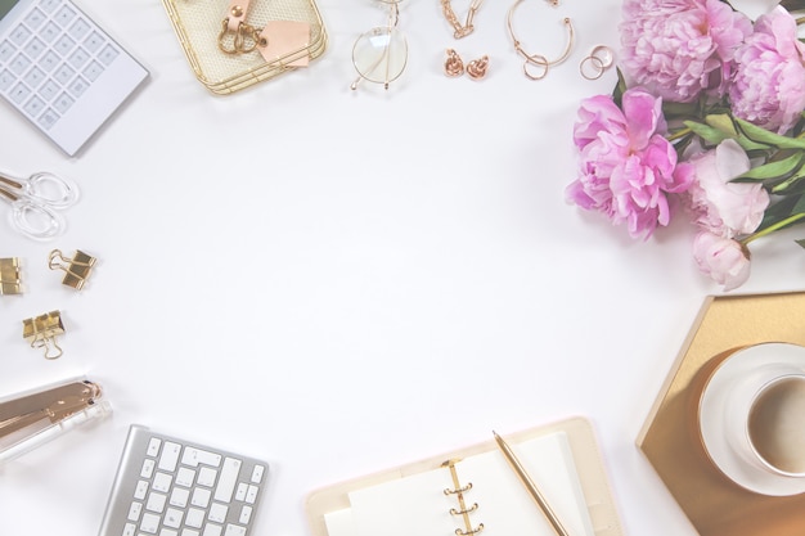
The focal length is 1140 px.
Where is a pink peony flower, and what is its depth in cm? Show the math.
Pixel: (626, 162)
Edge pixels: (610, 97), (646, 238)
Apparent span = √((646 - 610)² + (238 - 97)²) = 146 px
Physical span ≈ 12.6 cm
Distance = focal length · physical span / apparent span = 1140 · 12.6 / 146 = 98.4 cm
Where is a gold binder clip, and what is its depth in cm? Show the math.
Pixel: (44, 333)
Edge pixels: (35, 316), (57, 356)
Apparent span = √((57 - 35)² + (356 - 316)²) = 46 px
Physical span ≈ 4.2 cm
Distance = focal length · physical span / apparent span = 1140 · 4.2 / 46 = 104.1 cm
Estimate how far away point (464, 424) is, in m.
1.054
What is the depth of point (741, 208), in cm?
95.8
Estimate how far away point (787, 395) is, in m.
0.991
